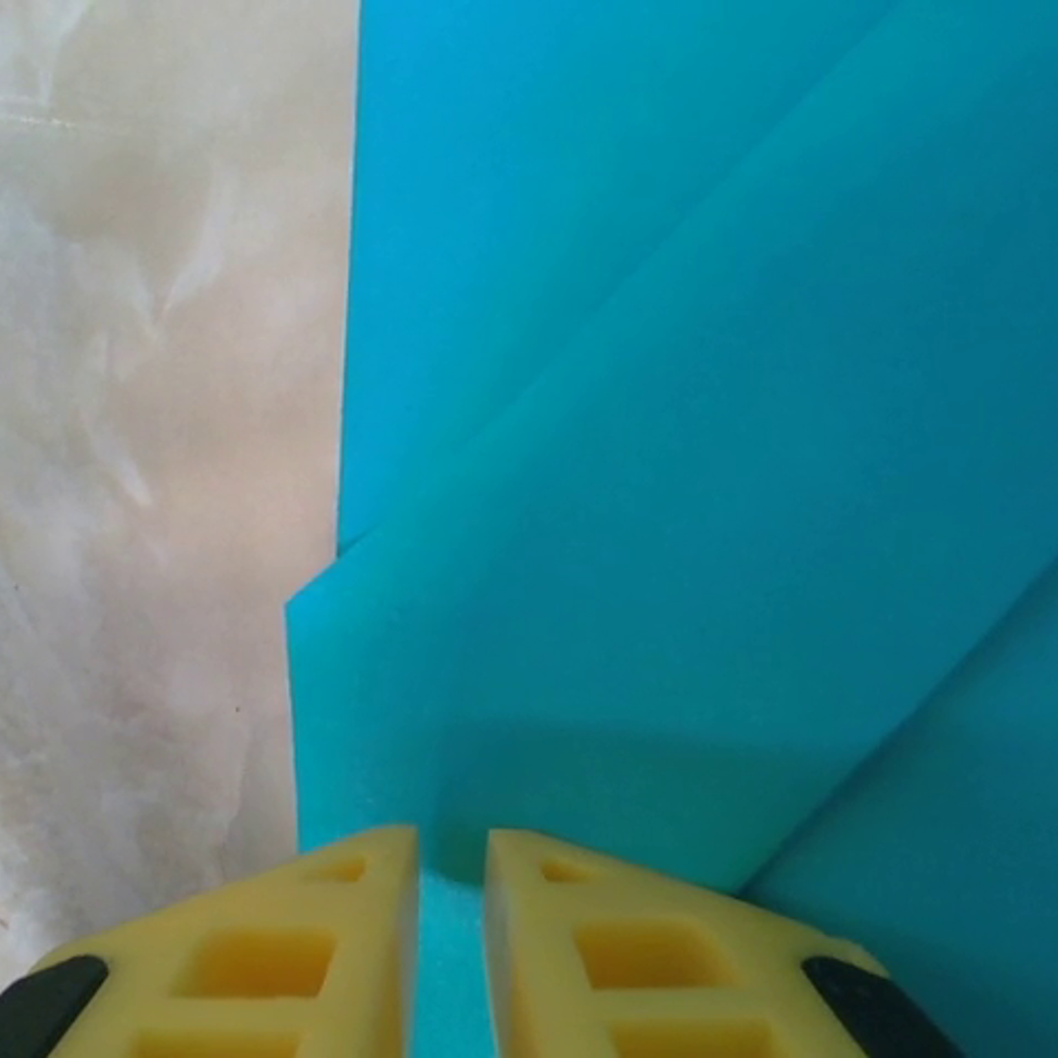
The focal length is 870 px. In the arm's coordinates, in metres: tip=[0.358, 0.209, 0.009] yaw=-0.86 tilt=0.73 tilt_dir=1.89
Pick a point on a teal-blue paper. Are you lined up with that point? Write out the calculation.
Teal-blue paper: at (627, 638)
Where the gripper would land if lowered vertically: (466, 861)
Offset right in the image ≈ 0.019 m
Offset up in the image ≈ 0.030 m
Image right, in the arm's axes = (cos(yaw), sin(yaw)) = (cos(-0.86), sin(-0.86)) = (0.652, -0.758)
Image up, in the arm's axes = (-sin(yaw), cos(yaw)) = (0.758, 0.652)
Move = offset right × image right + offset up × image up = 0.019 × (0.652, -0.758) + 0.030 × (0.758, 0.652) = (0.035, 0.005) m
Goal = tip + move = (0.358, 0.209) + (0.035, 0.005) = (0.393, 0.214) m
Length of the move = √(0.035² + 0.005²) = 0.035 m
Lined up (within 0.02 m)? 0.035 ≥ 0.02, so no
